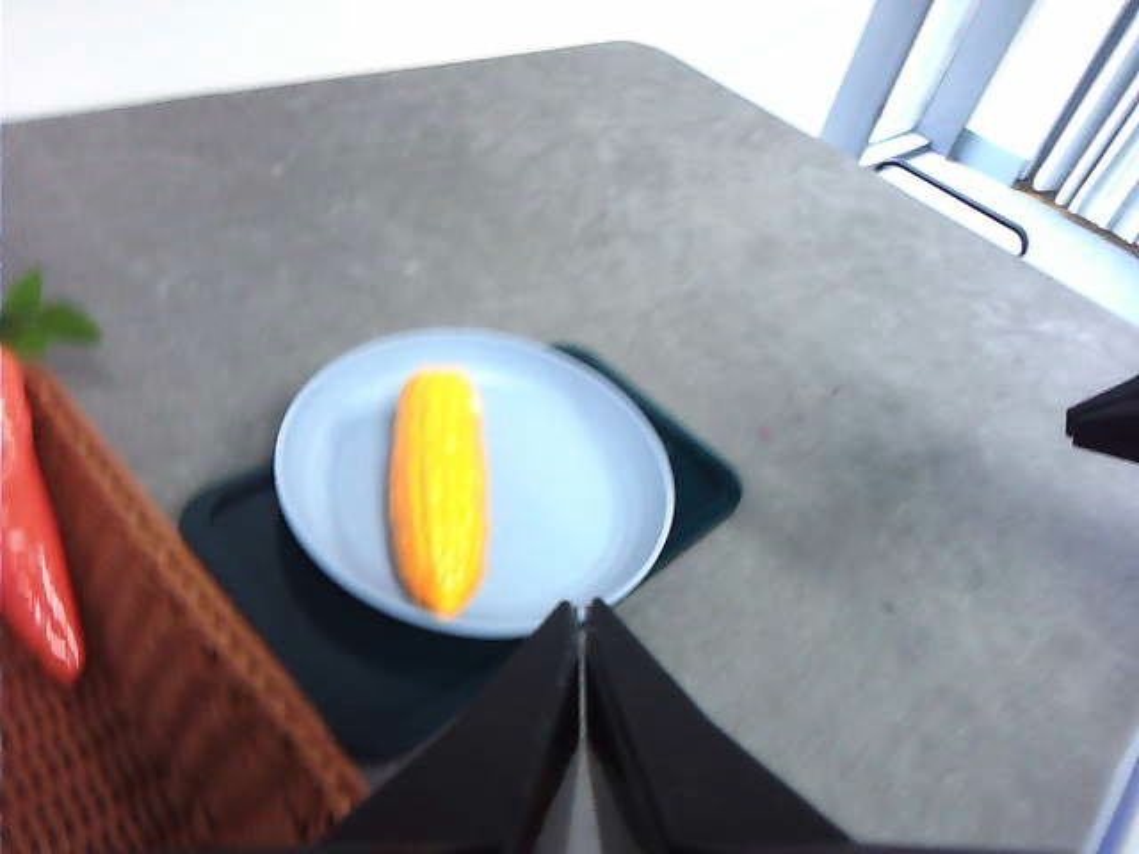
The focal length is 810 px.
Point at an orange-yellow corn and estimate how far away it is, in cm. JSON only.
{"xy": [440, 486], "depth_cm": 38.0}
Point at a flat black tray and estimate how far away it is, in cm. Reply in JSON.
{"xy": [267, 572], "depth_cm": 37.1}
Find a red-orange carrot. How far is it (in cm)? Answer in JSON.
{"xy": [34, 534], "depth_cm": 30.9}
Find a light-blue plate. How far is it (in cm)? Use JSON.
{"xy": [572, 479], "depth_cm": 45.4}
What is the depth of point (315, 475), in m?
0.405
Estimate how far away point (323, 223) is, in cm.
58.5
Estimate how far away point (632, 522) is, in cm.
43.1
